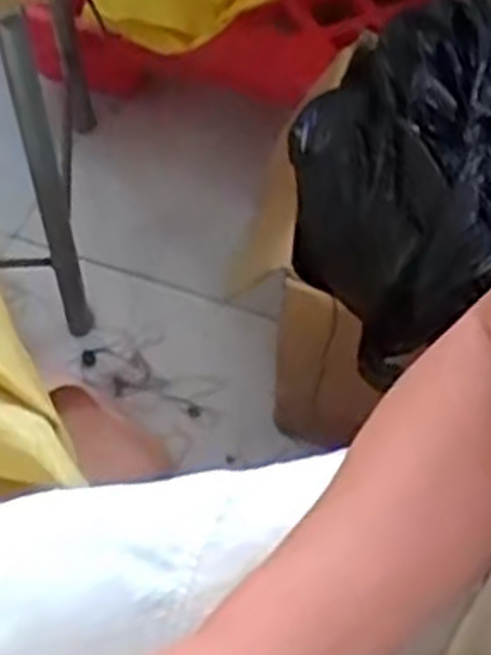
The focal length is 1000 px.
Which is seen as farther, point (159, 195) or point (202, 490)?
point (159, 195)

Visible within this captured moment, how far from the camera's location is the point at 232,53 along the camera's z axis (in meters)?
1.343

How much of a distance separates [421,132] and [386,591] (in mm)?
471

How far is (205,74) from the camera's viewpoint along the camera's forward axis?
4.378 feet

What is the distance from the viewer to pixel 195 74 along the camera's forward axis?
4.347 feet

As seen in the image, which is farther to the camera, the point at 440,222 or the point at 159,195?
the point at 159,195

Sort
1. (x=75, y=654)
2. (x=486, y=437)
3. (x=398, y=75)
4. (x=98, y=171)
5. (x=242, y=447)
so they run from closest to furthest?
(x=486, y=437), (x=75, y=654), (x=398, y=75), (x=242, y=447), (x=98, y=171)

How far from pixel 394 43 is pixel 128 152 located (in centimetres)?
53.8

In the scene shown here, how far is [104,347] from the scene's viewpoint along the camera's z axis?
111.7cm

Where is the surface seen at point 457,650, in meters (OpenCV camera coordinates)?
(0.100, 0.152, 0.500)

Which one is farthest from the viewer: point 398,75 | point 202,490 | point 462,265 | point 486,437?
point 398,75

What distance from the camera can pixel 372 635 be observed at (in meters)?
0.404

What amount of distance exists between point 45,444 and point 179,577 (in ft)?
1.018

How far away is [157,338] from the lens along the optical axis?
3.644ft

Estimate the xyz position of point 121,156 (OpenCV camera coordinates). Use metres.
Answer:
(-0.163, -0.225, 1.302)

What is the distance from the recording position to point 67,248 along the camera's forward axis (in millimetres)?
1018

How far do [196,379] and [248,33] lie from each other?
523 millimetres

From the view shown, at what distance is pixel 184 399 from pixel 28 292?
24.3cm

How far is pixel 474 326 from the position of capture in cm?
46.2

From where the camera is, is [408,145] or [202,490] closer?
[202,490]

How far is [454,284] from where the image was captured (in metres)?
0.736

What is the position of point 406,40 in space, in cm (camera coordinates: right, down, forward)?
(13.7, -24.4, 83.8)

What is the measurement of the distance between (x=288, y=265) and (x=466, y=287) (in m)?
0.167
